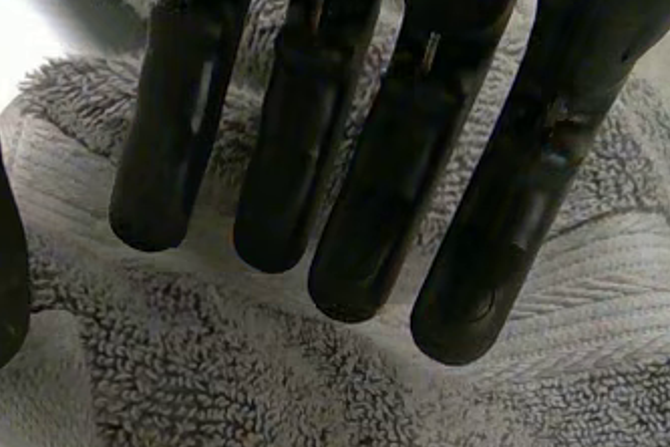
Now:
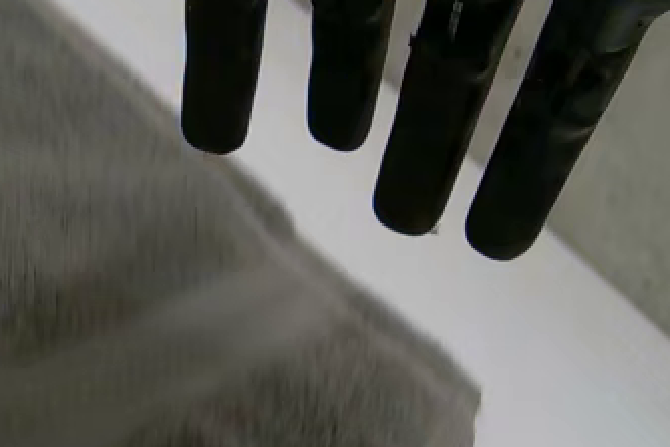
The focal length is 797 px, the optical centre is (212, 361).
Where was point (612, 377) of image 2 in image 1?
out of view
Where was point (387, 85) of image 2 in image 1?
out of view
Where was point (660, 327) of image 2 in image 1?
out of view
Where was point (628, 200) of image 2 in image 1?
out of view
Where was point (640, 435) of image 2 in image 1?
out of view
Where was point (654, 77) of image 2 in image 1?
out of view
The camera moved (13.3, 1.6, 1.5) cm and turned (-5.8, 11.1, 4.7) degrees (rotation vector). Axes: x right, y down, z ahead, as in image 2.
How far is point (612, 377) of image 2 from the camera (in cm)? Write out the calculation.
In image 1: out of view, so can't triangulate
Estimated depth ≈ 47.9 cm
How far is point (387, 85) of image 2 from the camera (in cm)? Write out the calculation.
In image 1: out of view, so can't triangulate
Estimated depth ≈ 63.0 cm
